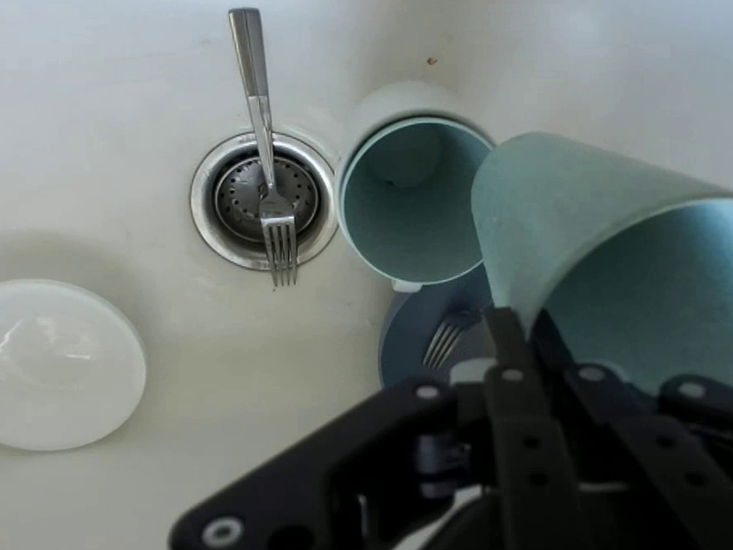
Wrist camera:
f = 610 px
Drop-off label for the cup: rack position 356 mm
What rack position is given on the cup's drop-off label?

356 mm

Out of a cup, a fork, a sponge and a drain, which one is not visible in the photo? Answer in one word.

Sponge

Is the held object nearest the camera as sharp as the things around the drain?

No, it looks softer

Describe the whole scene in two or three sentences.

A black gripper is over a white sink, with a pale green cup tilted at its jaws. Another green cup stands near the metal drain, and a fork lies across the drain. A white dish is on the left, and a dark blue dish with another fork on it is partly hidden under the cups.

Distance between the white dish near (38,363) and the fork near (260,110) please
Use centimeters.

around 25.0 cm

